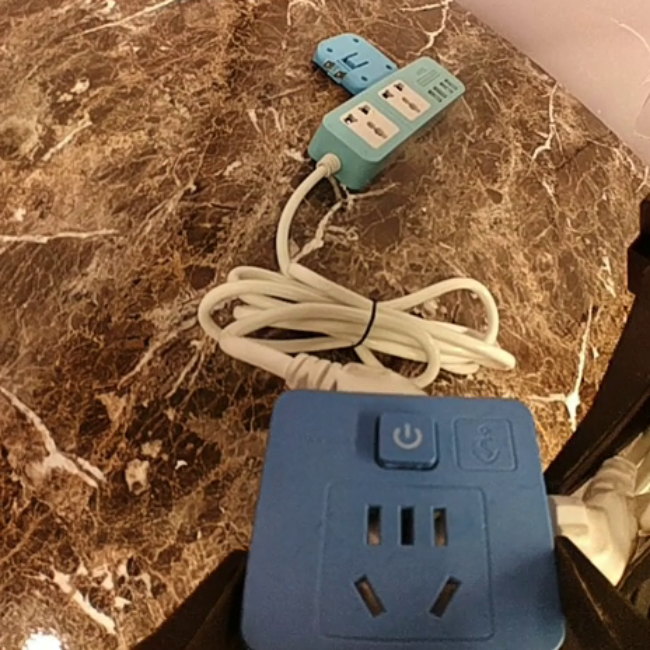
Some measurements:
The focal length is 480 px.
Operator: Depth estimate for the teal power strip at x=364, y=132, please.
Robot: Roughly 30.0 cm.
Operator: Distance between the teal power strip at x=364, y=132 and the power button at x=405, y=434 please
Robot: Roughly 25.1 cm.
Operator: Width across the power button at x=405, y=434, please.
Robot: Roughly 1.2 cm.
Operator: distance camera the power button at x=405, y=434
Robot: Roughly 9.6 cm.
